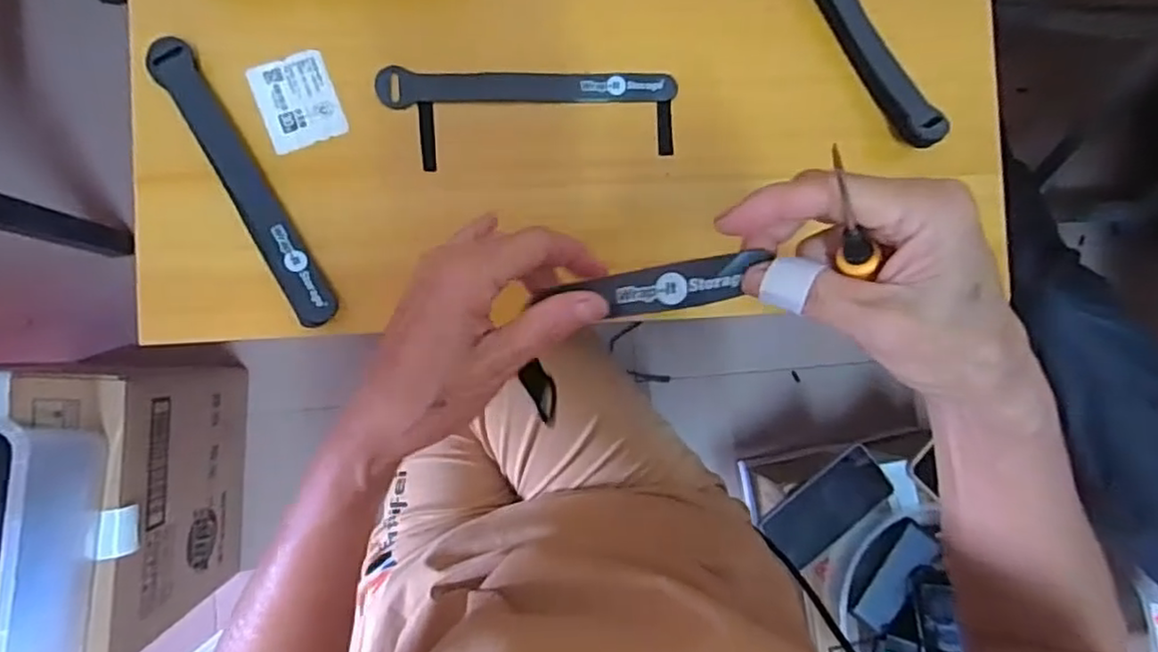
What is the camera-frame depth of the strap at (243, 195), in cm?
41.0
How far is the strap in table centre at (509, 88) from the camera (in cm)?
43.6
